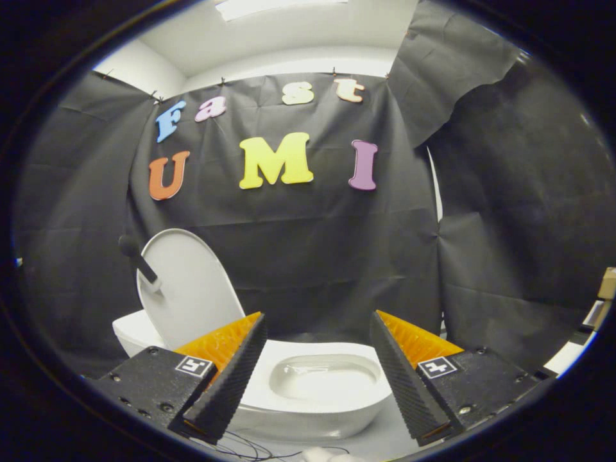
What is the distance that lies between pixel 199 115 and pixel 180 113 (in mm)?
192

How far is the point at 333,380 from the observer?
1.207 ft

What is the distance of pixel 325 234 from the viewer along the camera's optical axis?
3.431ft

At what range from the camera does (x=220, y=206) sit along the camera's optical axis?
104.2 cm

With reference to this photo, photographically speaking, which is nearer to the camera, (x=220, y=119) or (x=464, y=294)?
(x=464, y=294)

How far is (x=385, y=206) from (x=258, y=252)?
0.721m

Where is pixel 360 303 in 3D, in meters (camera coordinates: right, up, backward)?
(0.288, -0.466, -1.070)

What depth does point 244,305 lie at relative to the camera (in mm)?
1089

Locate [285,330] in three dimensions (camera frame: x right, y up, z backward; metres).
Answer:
(-0.144, -0.685, -1.103)

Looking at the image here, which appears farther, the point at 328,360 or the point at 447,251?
the point at 447,251

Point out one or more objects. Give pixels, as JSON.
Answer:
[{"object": "white toilet", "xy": [317, 401]}, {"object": "dark handle", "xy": [139, 262]}]

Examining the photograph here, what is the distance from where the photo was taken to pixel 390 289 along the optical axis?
40.84 inches

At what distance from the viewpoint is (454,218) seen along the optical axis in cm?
75.7

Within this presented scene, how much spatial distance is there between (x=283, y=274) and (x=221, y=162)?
79.2 centimetres

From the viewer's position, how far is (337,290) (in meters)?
1.079

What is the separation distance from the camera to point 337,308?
1.092 metres

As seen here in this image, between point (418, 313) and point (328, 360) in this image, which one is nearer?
point (328, 360)

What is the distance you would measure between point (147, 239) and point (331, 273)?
117.3 cm
